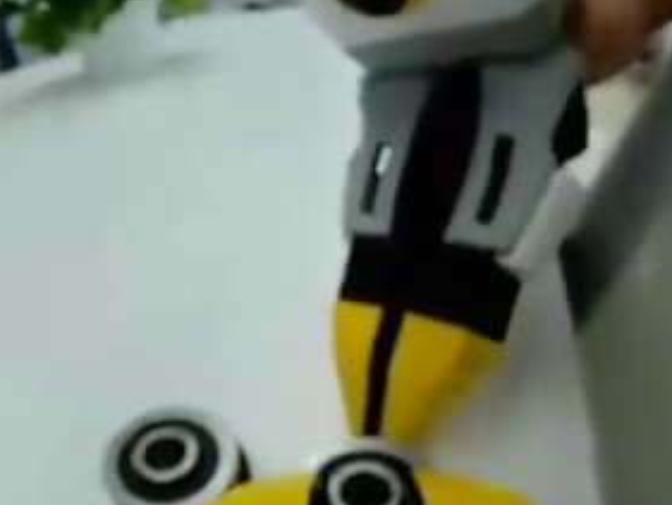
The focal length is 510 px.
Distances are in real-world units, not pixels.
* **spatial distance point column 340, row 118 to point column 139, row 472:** 15.4 inches
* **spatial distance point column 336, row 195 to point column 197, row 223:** 3.5 inches
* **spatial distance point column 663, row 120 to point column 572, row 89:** 5.3 inches
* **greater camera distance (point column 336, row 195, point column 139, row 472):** Point column 336, row 195
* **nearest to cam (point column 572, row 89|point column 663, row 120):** Point column 572, row 89
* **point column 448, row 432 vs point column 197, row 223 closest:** Point column 448, row 432
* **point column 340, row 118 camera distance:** 18.3 inches
